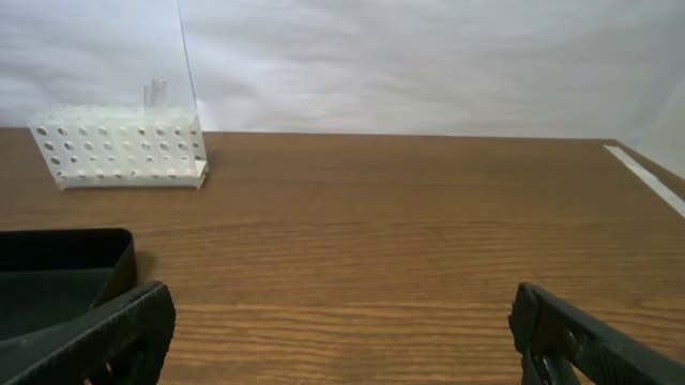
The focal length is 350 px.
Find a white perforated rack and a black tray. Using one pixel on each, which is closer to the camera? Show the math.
White perforated rack: pixel (110, 145), depth ≈ 43.0 cm
Black tray: pixel (67, 267), depth ≈ 33.0 cm
Compare the depths: 33.0 < 43.0
Closer to the camera: black tray
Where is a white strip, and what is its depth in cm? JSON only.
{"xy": [645, 175], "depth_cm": 54.3}
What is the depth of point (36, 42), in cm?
52.8
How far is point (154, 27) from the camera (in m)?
0.528
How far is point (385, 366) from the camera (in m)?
0.264
